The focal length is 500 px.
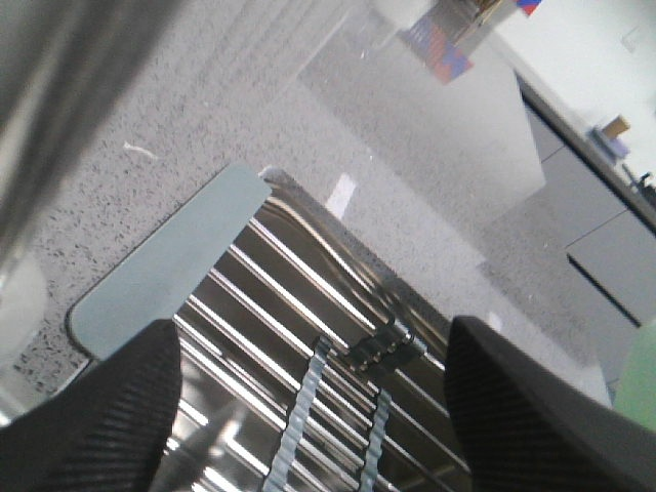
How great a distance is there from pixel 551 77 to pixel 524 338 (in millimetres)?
2100

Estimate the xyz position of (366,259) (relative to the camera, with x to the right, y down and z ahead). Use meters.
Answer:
(0.043, 0.029, 0.430)

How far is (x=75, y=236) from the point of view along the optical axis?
9.87 inches

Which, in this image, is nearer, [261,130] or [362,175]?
[261,130]

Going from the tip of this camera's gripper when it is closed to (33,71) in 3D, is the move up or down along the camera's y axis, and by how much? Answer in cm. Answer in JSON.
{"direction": "up", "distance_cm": 5.0}

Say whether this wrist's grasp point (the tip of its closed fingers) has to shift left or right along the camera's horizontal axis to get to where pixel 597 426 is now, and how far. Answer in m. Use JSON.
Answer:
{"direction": "right", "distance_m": 0.040}

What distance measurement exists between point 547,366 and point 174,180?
1.381 feet

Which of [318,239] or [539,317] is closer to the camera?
[318,239]

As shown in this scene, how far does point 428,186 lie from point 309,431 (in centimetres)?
34.9

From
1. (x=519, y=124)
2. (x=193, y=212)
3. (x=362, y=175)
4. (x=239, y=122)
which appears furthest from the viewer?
(x=519, y=124)

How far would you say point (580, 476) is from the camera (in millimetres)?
63

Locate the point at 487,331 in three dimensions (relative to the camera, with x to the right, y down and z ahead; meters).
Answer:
(0.036, 0.022, 0.107)

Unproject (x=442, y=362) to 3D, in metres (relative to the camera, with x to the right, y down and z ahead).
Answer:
(0.111, 0.122, 0.448)

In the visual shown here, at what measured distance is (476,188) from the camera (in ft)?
2.35

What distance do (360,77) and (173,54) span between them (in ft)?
1.10

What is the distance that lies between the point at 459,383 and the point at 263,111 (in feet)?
1.29

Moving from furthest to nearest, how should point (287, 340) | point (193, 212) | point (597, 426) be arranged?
point (287, 340) > point (193, 212) > point (597, 426)

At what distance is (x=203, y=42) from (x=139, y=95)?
14.2 centimetres

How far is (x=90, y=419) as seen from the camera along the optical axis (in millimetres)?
74

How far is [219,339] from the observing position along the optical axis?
33.8 centimetres

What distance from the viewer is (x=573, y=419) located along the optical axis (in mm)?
75

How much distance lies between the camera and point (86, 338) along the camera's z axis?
21.8 centimetres

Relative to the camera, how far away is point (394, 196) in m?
0.53

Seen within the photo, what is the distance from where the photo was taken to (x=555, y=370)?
52.7 centimetres

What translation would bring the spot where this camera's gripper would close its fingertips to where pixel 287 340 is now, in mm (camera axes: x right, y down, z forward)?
(-23, 58, 265)

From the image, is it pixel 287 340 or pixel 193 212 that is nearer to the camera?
pixel 193 212

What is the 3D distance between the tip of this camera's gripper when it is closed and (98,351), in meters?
0.14
